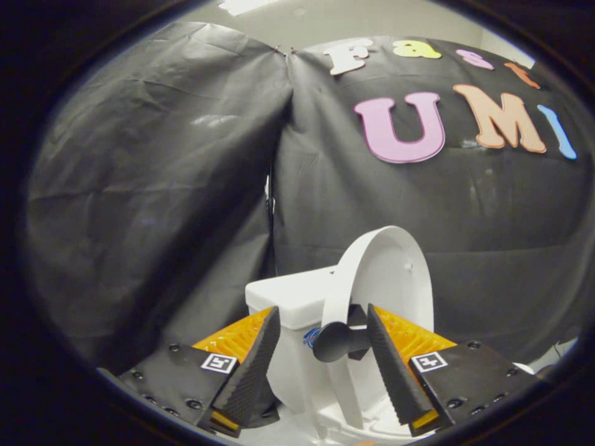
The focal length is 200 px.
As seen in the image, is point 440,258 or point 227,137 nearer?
point 440,258

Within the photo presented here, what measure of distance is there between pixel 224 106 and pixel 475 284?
1.004 m

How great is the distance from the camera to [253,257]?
1.974 feet

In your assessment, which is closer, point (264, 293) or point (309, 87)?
point (264, 293)

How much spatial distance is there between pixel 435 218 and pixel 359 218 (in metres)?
0.237

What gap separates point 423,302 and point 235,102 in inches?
33.69

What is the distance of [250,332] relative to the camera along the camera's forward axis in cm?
10.5

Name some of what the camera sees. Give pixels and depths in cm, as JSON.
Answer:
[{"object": "rounded dark knob", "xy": [336, 341], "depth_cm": 12.7}, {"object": "small white plastic toy toilet", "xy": [299, 347], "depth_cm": 18.5}, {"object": "round white toilet lid", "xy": [382, 279], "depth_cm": 29.0}, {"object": "boxy white cistern", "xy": [292, 297], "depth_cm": 20.7}]

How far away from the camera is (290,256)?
69.3cm

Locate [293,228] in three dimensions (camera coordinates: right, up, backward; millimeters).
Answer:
(-14, -23, -693)

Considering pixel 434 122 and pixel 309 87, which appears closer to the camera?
pixel 434 122

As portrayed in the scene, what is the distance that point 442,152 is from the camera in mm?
460

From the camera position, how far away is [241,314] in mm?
469

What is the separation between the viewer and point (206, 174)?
0.490 metres

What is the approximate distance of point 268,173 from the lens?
2.349 ft

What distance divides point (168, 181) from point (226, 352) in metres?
0.477

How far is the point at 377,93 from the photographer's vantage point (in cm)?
55.8

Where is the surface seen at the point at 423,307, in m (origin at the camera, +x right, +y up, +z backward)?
(0.263, -0.209, -0.336)
